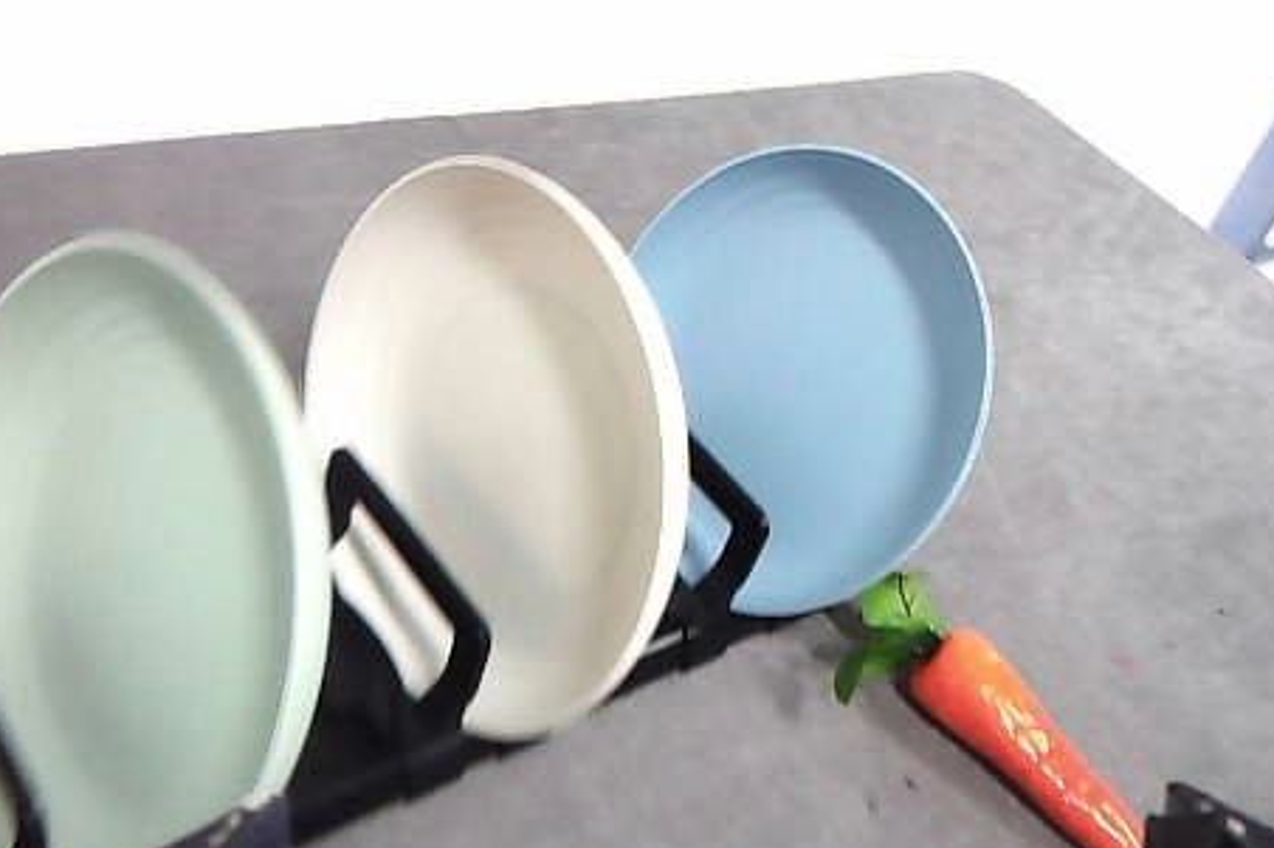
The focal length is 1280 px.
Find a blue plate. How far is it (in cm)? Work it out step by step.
Pixel: (821, 297)
Edges: (772, 149), (894, 565)
Size in the image = sqrt((894 - 772)^2 + (565 - 149)^2) = 434 px
Physical size ≈ 18.4 cm
Depth = focal length * physical size / size in the image = 1280 * 18.4 / 434 = 54.3 cm
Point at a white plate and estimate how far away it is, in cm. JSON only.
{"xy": [494, 373], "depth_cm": 46.4}
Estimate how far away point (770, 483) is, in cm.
55.4
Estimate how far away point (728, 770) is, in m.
0.525
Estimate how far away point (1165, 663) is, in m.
0.643
